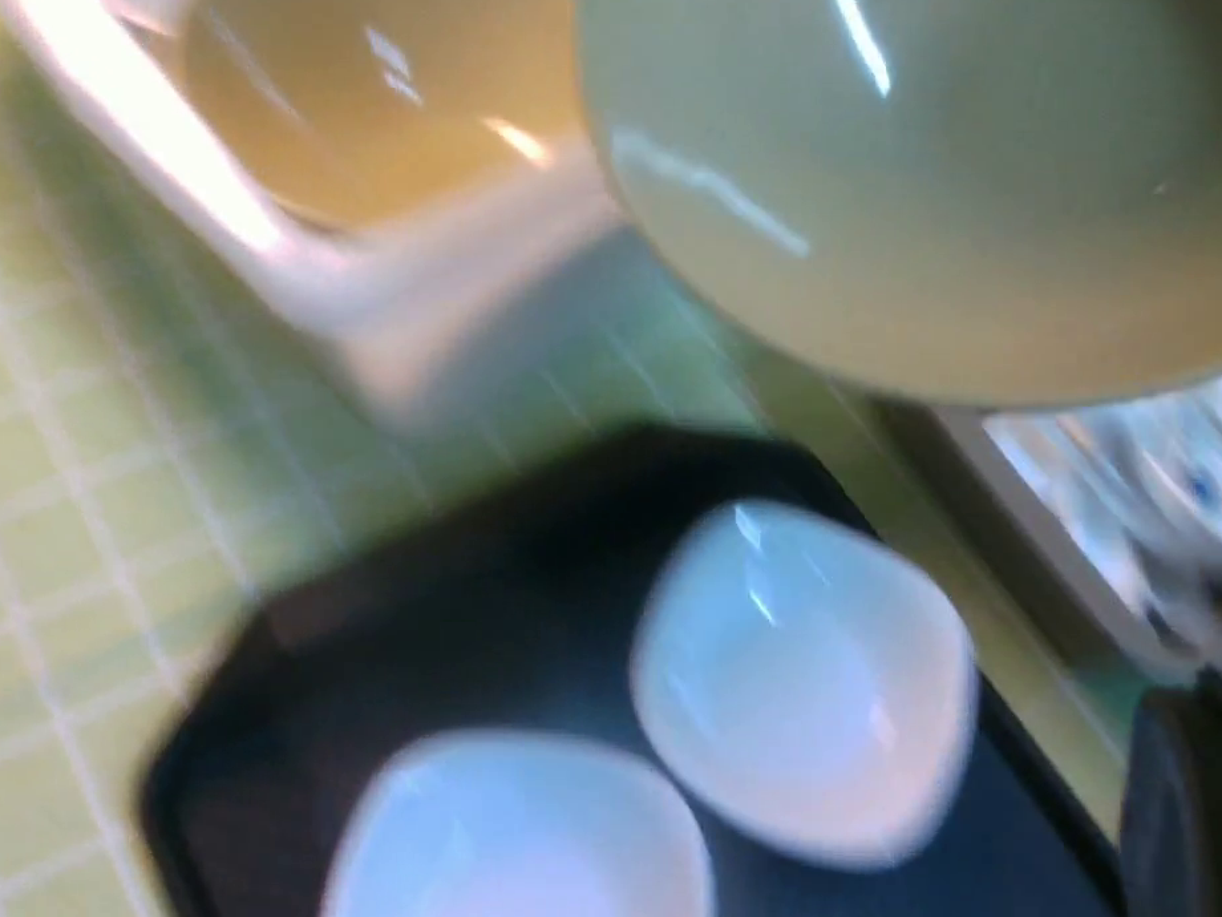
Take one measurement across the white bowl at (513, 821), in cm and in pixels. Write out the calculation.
Actual size ~ 12.1 cm
Edges: (349, 823), (696, 823)
Size in pixels = 696 - 349 = 347 px
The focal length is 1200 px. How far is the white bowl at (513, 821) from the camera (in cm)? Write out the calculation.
Distance = focal length * actual size / size in pixels = 1200 * 12.1 / 347 = 41.8 cm
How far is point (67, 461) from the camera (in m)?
0.502
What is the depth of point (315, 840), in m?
0.442
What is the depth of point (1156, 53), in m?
0.281
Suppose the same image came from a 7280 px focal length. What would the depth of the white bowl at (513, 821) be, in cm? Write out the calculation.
Distance = focal length * actual size / size in pixels = 7280 * 12.1 / 347 = 253.9 cm
